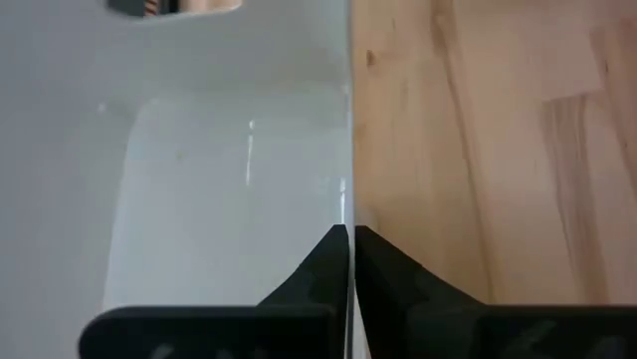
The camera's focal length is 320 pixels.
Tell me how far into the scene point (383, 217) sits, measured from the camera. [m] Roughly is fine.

About 0.31 m.

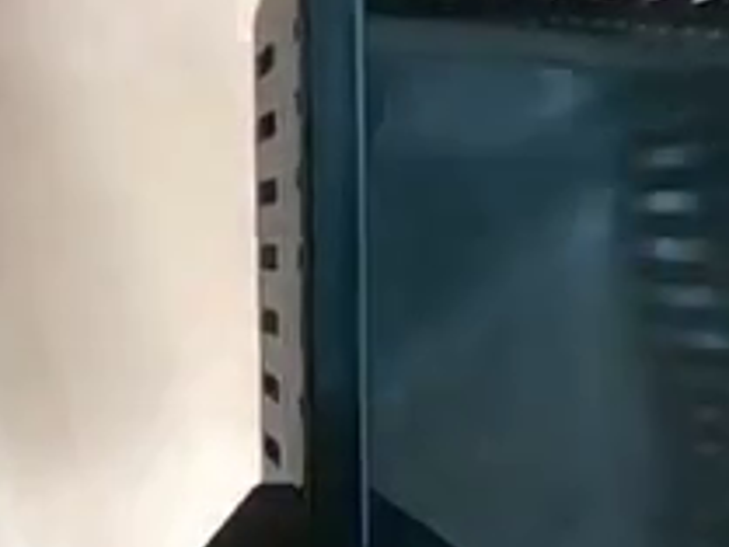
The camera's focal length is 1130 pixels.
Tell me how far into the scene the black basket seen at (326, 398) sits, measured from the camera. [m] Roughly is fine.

About 0.09 m.

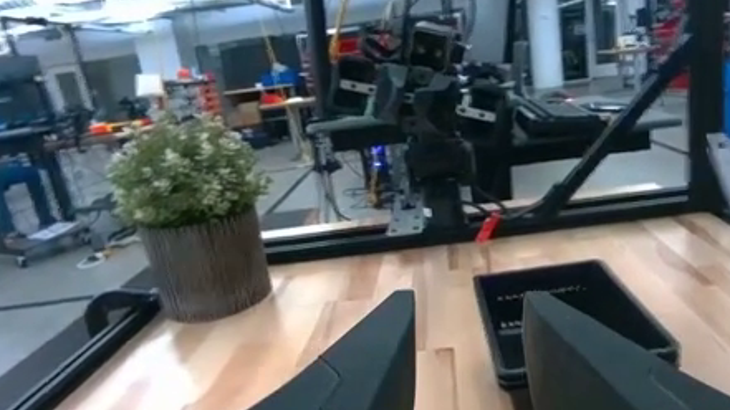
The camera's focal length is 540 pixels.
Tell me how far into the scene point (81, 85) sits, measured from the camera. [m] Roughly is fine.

About 4.61 m.

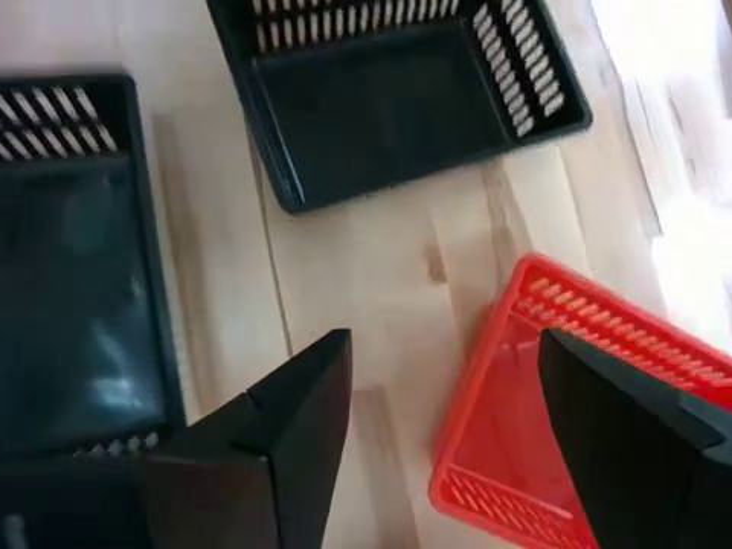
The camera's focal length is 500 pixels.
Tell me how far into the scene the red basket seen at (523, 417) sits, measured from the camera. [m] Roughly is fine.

About 0.25 m.

